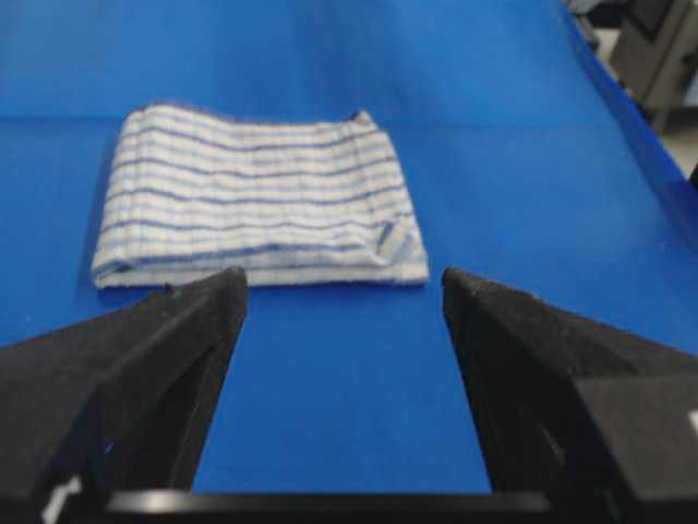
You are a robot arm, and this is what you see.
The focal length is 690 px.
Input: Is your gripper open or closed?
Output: Open
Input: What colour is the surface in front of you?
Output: Blue
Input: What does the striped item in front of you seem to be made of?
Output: Fabric
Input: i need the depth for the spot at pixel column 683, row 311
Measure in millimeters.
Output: About 405mm
